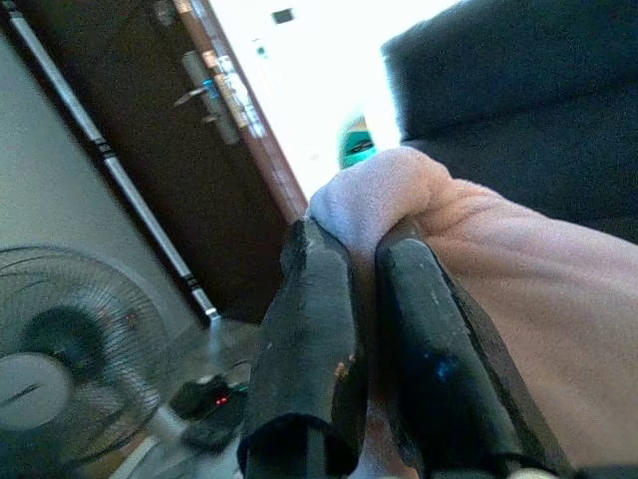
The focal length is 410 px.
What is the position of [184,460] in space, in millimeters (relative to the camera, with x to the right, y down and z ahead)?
(-297, 504, 906)

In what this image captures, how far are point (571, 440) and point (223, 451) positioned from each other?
0.97 metres

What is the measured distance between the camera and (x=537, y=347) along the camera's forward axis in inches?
3.38

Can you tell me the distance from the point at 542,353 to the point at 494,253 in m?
0.03

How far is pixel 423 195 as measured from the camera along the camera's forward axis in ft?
0.32

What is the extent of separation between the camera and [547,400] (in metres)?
0.08

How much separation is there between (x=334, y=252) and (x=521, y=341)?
0.05m

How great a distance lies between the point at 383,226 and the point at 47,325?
626 mm

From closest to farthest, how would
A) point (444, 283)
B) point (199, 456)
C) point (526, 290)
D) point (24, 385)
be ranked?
1. point (444, 283)
2. point (526, 290)
3. point (24, 385)
4. point (199, 456)

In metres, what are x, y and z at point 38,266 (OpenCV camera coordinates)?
(-0.378, 0.042, 0.547)

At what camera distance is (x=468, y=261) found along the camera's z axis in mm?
102

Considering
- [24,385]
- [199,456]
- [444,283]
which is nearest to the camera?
[444,283]

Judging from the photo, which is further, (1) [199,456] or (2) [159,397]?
(1) [199,456]

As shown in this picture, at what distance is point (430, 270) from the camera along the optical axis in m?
0.07

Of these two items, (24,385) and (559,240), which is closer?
(559,240)

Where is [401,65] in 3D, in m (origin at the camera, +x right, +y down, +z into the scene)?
(0.174, -0.353, 0.834)

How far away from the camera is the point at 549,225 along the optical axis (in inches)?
4.33

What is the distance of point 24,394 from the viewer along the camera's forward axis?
0.52 m

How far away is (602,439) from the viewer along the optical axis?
72mm

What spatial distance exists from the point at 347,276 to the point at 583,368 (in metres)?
0.05

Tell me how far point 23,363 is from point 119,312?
0.12m

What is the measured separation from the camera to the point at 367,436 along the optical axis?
74 mm
